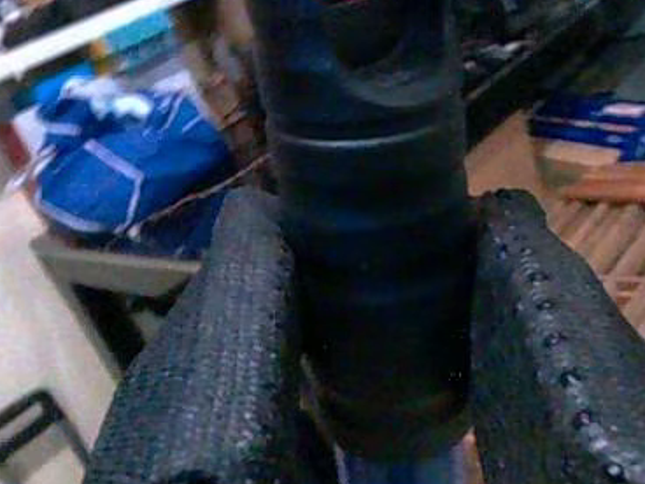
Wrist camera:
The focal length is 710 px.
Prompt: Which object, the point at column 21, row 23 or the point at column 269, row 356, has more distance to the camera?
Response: the point at column 21, row 23

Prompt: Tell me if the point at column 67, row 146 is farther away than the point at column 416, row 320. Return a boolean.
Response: true

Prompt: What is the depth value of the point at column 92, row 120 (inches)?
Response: approximately 43.7 inches

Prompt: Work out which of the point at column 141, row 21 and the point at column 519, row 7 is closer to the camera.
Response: the point at column 519, row 7

